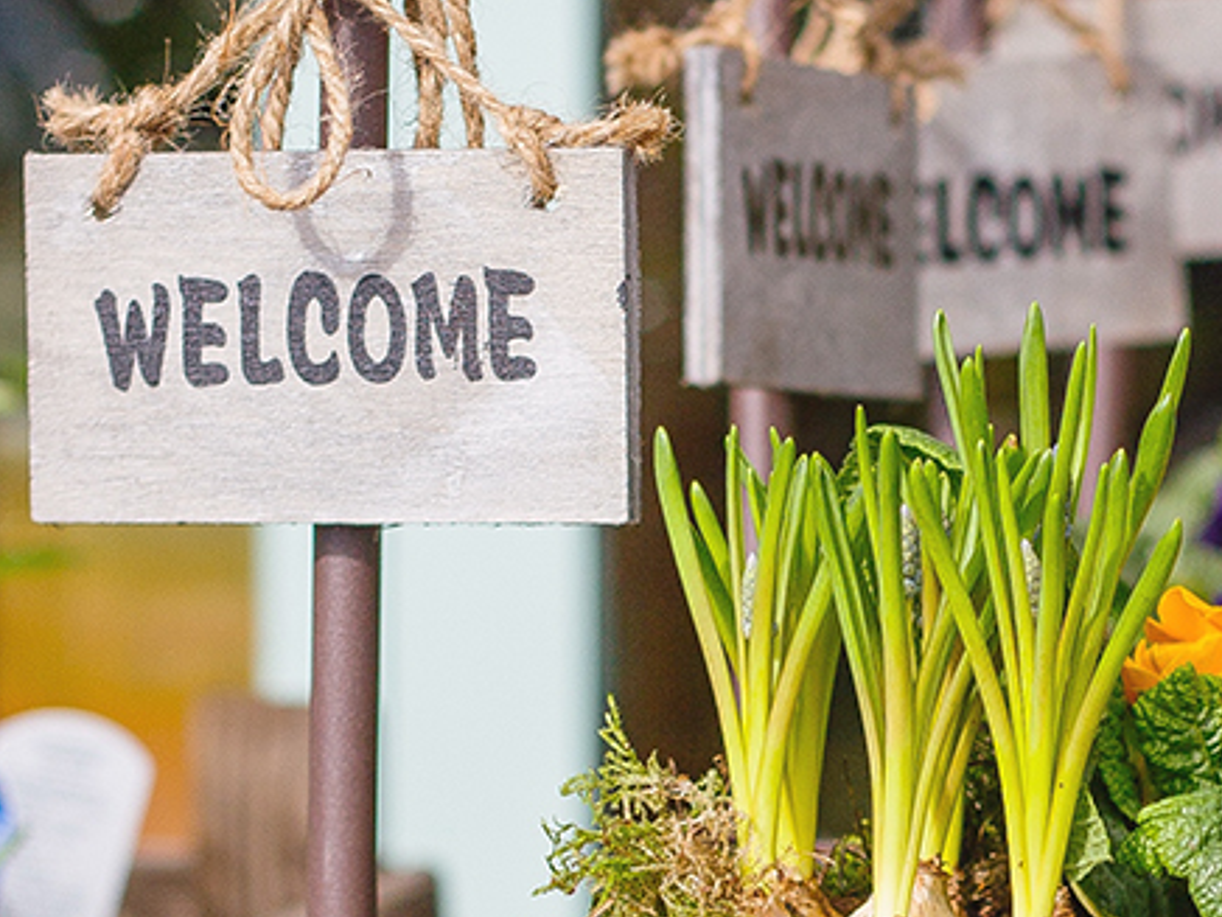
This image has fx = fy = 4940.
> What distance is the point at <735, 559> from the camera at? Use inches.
35.1 inches
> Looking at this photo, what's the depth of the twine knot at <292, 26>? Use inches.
34.5 inches
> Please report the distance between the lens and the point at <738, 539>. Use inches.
35.2 inches
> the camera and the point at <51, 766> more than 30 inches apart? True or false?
true
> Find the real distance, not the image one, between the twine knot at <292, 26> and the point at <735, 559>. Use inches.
4.8 inches
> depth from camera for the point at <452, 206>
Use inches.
34.4 inches
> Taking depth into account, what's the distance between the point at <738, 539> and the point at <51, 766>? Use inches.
17.8 inches
